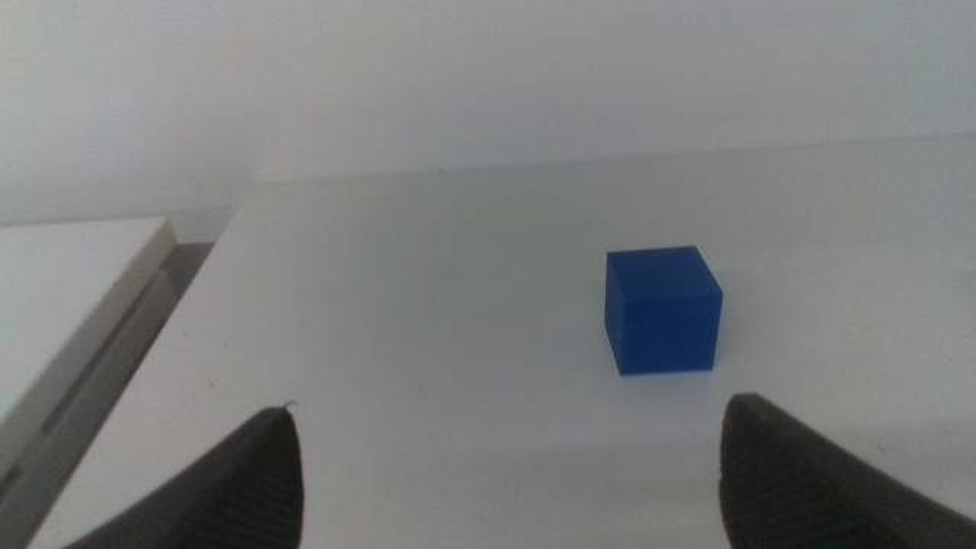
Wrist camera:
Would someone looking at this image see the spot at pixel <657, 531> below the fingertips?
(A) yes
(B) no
(A)
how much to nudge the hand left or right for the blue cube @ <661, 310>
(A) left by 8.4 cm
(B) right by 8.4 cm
(B)
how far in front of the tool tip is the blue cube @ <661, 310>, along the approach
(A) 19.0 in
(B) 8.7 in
(B)
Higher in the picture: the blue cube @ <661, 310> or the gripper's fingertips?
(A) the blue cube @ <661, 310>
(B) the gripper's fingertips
(A)
